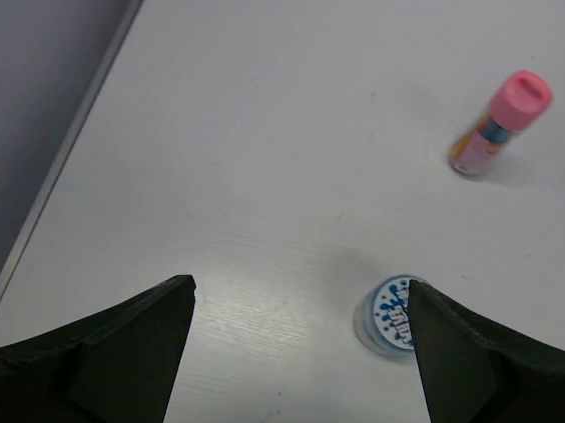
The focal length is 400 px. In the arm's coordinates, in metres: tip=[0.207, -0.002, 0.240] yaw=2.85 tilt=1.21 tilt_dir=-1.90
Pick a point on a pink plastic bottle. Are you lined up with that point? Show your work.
Pink plastic bottle: at (525, 95)
Where the gripper would land, going straight down: (282, 340)
Gap right in the image ≈ 0.193 m
Gap up in the image ≈ 0.192 m
Image right, in the arm's axes = (cos(yaw), sin(yaw)) = (cos(2.85), sin(2.85)) = (-0.958, 0.287)
Image up, in the arm's axes = (-sin(yaw), cos(yaw)) = (-0.287, -0.958)
Move = gap right × image right + gap up × image up = 0.193 × (-0.958, 0.287) + 0.192 × (-0.287, -0.958) = (-0.240, -0.129) m
Target = tip + move = (0.207, -0.002) + (-0.240, -0.129) = (-0.033, -0.131) m
Length of the move = √((-0.240)² + (-0.129)²) = 0.272 m
Lined up (within 0.02 m)? 0.272 ≥ 0.02, so no
